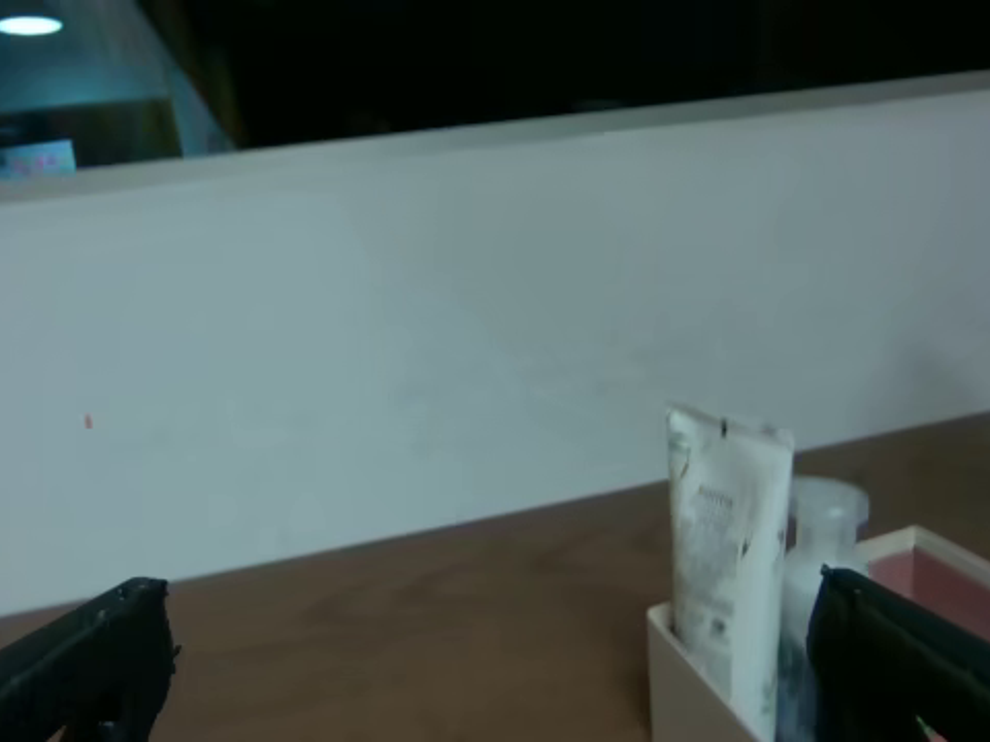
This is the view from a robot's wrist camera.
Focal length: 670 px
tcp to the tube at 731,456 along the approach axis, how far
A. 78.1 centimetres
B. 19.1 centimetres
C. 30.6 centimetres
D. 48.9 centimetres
B
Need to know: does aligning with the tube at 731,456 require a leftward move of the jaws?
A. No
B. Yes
A
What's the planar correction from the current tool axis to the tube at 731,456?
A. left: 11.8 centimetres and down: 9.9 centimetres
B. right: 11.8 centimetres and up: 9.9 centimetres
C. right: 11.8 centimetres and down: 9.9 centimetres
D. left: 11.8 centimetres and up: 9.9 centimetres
C
